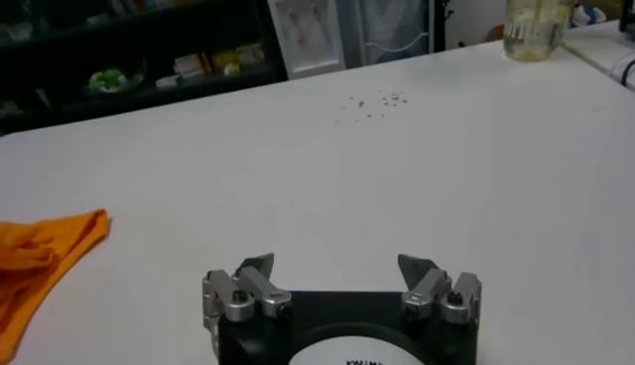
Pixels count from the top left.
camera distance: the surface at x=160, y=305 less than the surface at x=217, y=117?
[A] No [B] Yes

[B]

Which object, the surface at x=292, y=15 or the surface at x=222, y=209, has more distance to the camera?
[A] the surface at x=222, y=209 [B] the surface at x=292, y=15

[B]

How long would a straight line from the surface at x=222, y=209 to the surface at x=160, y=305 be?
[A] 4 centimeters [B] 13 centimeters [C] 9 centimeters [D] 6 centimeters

[B]

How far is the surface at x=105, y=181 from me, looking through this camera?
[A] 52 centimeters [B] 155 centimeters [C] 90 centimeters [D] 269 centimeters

[A]

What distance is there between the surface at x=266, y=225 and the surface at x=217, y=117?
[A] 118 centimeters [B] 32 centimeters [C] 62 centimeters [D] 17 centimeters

[B]

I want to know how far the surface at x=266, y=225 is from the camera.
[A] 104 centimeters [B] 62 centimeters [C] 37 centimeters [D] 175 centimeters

[C]

